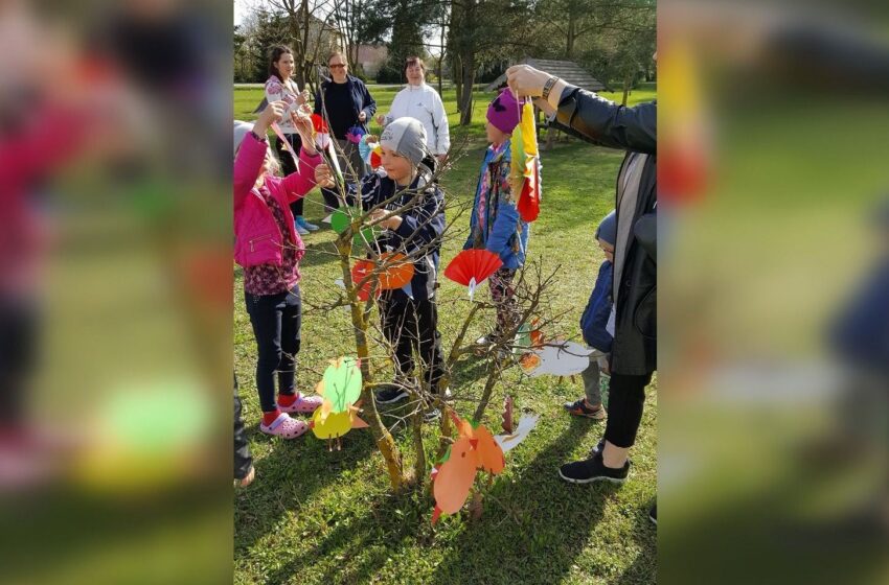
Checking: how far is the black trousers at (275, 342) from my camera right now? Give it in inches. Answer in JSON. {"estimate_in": 118.7}
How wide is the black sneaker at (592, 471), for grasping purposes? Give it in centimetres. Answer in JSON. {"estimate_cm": 9.4}
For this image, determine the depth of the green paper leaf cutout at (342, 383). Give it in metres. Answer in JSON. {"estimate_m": 2.438}
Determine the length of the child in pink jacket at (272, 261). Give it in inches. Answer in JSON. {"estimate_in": 48.9}
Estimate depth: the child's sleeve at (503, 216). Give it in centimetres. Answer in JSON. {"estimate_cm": 341.7}
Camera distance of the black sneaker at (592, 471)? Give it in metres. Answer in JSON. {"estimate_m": 2.923}
